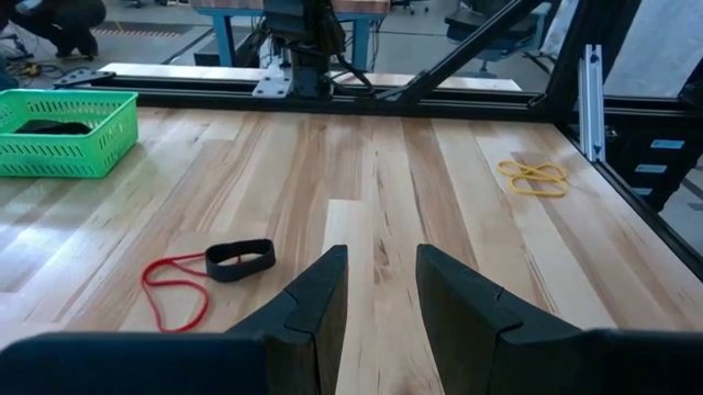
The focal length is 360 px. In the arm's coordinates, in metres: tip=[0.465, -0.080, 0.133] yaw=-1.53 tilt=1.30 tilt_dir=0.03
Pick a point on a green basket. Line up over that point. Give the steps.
Green basket: pixel (37, 155)
Spot straight below the gripper: below the picture
Error right in the picture ~ -0.322 m
Error up in the picture ~ 0.234 m
Picture right, in the arm's axes = (cos(yaw), sin(yaw)) = (cos(-1.53), sin(-1.53)) = (0.041, -0.999)
Picture up, in the arm's axes = (-sin(yaw), cos(yaw)) = (0.999, 0.041)
Move = error right * picture right + error up * picture up = -0.322 * (0.041, -0.999) + 0.234 * (0.999, 0.041) = (0.221, 0.331) m
Target = tip + move = (0.465, -0.080) + (0.221, 0.331) = (0.686, 0.251) m
Length of the move = sqrt(0.221**2 + 0.331**2) = 0.398 m
Lined up before the move (within 0.02 m)? 0.398 >= 0.02, so no
